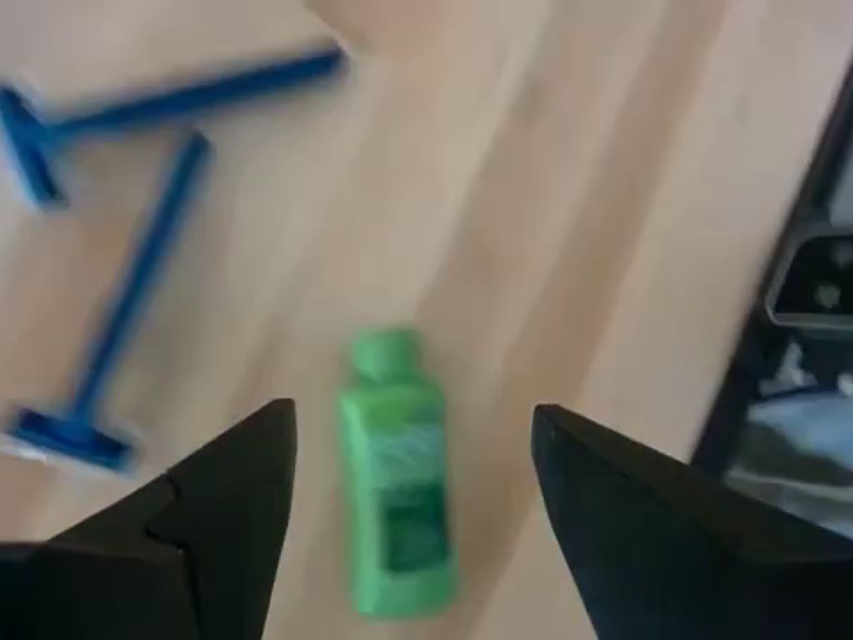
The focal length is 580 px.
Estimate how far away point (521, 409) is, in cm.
23.6
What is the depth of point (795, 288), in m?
0.239
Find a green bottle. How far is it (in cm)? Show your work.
Pixel: (398, 470)
Edge pixels: (346, 477), (445, 470)
Size in the image = sqrt((445 - 346)^2 + (477 - 470)^2) = 99 px
Physical size ≈ 3.5 cm
Depth = focal length * physical size / size in the image = 580 * 3.5 / 99 = 20.5 cm
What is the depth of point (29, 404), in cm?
19.4
